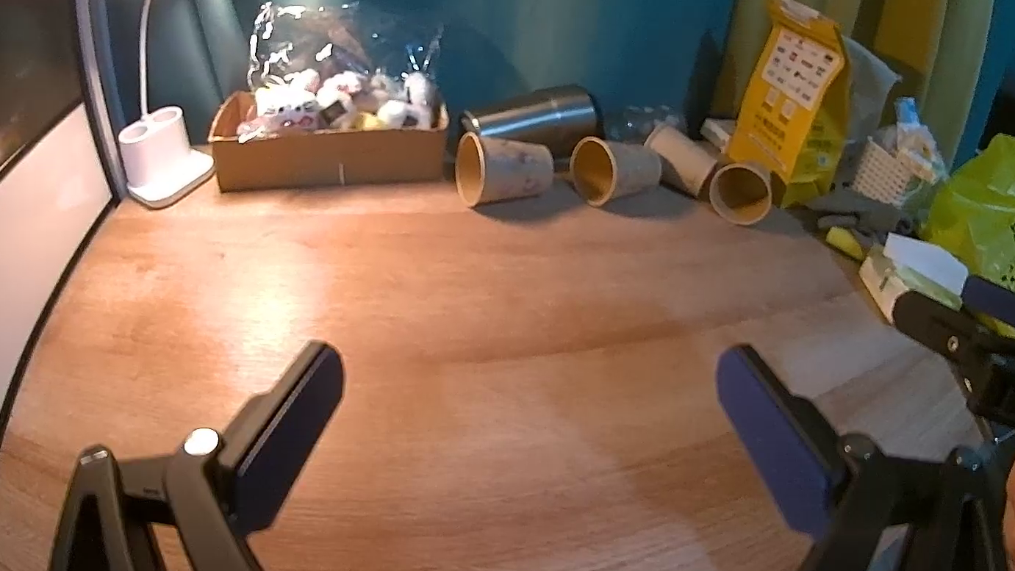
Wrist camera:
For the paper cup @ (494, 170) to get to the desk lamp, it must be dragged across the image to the left.
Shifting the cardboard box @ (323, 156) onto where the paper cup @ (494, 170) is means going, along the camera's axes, 176 mm to the right, 17 mm down and 3 mm forward.
